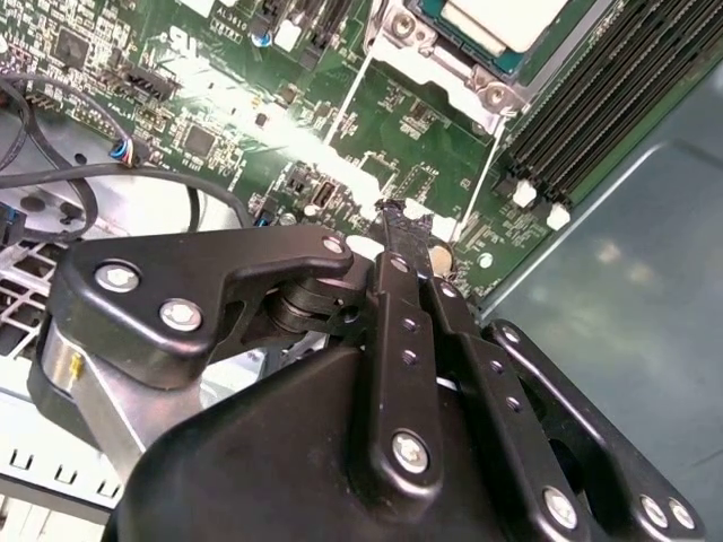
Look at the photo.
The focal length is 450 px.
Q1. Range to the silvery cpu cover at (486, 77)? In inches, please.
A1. approx. 7in

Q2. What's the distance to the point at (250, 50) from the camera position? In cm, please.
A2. approx. 18cm

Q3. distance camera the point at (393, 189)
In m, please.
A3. approx. 0.21m

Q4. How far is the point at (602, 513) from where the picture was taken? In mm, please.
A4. approx. 84mm

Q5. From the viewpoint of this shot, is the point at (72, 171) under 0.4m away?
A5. yes

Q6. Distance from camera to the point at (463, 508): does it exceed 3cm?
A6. yes

